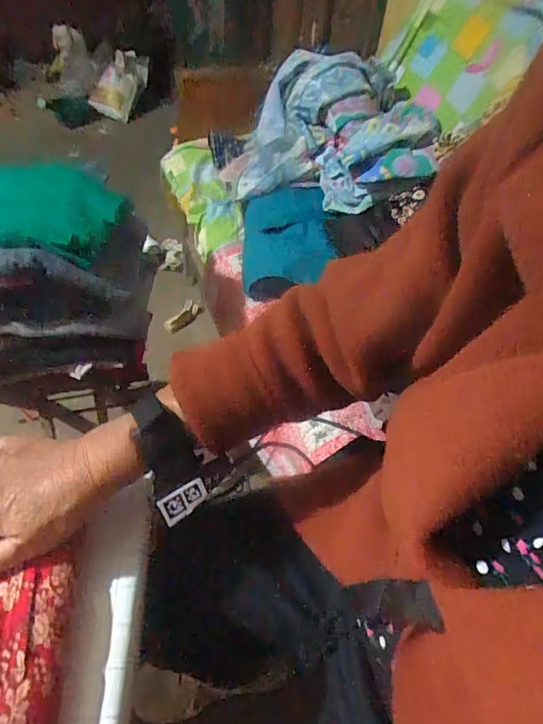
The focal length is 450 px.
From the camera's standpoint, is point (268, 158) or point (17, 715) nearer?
point (17, 715)

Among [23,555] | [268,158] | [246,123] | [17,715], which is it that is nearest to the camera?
[17,715]

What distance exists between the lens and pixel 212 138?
1.09 meters

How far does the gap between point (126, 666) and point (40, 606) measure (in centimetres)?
7.6

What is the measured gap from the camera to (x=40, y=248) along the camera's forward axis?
55.0cm

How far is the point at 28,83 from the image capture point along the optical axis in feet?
6.71

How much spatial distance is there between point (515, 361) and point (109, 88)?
261.8 cm

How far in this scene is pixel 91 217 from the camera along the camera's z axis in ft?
1.87

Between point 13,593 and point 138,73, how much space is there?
264.7cm

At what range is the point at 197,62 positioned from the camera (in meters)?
1.12

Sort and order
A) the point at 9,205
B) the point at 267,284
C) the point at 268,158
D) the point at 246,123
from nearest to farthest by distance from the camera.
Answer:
the point at 9,205
the point at 267,284
the point at 268,158
the point at 246,123

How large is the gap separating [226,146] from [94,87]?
5.019ft

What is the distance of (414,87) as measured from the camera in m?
1.07

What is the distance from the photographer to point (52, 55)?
200.7 cm

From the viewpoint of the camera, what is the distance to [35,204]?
54.8cm

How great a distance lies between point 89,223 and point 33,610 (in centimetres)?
43.5

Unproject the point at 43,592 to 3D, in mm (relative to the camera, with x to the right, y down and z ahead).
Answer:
(-162, 164, 320)

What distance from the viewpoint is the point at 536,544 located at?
7.89 inches

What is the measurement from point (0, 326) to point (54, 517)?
0.41 metres

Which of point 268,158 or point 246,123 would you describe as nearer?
point 268,158

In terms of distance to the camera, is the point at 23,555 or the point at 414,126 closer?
the point at 23,555

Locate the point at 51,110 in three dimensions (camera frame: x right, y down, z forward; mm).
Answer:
(-1023, -1169, 2089)

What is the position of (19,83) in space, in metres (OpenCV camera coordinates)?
(-1.143, -1.261, 2.039)
